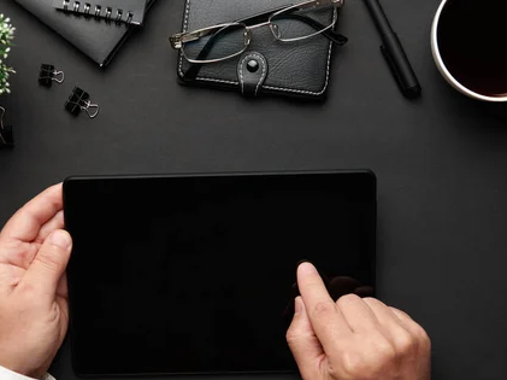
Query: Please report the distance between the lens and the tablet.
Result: 685 millimetres
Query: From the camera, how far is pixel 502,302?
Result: 707 millimetres
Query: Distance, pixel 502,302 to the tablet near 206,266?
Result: 248 millimetres
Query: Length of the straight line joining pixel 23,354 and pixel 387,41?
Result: 379 millimetres
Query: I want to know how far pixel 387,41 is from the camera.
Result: 687 millimetres
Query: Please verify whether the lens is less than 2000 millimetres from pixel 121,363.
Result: yep
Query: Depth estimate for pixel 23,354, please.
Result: 662 millimetres
